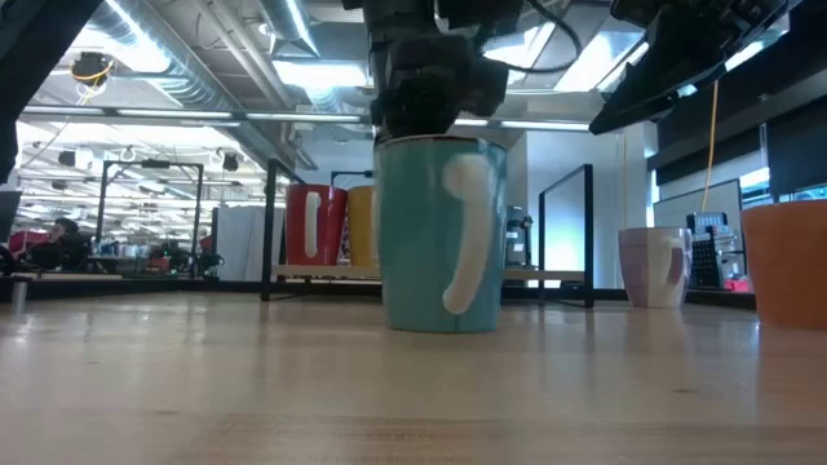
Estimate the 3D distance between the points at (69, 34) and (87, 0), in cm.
3.6
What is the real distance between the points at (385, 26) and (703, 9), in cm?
23.1
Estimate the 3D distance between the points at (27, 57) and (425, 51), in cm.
37.4
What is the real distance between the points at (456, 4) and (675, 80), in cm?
17.8
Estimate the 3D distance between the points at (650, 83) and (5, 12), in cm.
54.4
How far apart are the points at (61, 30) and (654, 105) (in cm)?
54.5
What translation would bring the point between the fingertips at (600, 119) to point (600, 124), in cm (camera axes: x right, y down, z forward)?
0.8, 0.0, 1.9
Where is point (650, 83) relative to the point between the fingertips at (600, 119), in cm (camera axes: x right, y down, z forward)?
2.3, -1.8, -3.5
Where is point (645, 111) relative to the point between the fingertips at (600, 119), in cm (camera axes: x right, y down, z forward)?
4.8, -1.2, 1.8
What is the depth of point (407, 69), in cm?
25.9
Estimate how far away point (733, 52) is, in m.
0.32
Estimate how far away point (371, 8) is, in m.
0.35
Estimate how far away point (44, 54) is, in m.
0.39
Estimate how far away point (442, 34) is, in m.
0.27
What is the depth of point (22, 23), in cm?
36.5
